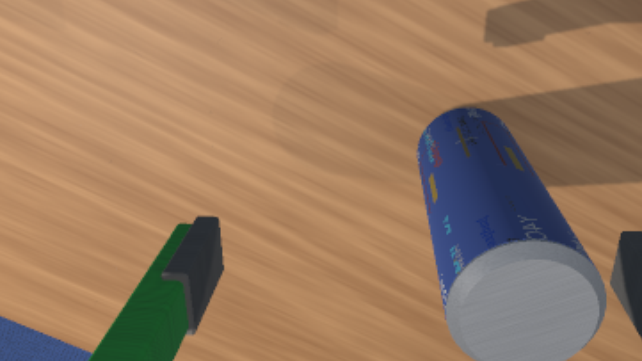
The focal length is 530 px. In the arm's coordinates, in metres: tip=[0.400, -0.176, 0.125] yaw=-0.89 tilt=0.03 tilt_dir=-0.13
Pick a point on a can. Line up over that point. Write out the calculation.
Can: at (504, 248)
Where the gripper would land: (394, 77)
Gap right in the picture ~ 0.030 m
Gap up in the picture ~ -0.017 m
Picture right, in the arm's axes = (cos(yaw), sin(yaw)) = (cos(-0.89), sin(-0.89)) = (0.629, -0.777)
Picture up, in the arm's axes = (-sin(yaw), cos(yaw)) = (0.777, 0.629)
Move = gap right * picture right + gap up * picture up = 0.030 * (0.629, -0.777) + (-0.017) * (0.777, 0.629) = (0.006, -0.034) m
New position = tip + move = (0.400, -0.176) + (0.006, -0.034) = (0.406, -0.210) m
Length of the move = sqrt(0.006**2 + (-0.034)**2) = 0.035 m
Lined up to begin with (within 0.02 m)? 0.035 >= 0.02, so no
